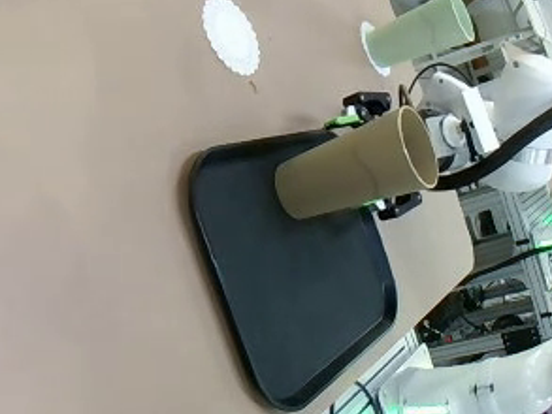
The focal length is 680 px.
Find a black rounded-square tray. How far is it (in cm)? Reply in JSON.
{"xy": [308, 292], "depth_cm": 73.5}
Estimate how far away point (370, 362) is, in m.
0.810
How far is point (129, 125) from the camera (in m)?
0.555
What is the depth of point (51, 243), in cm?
46.2
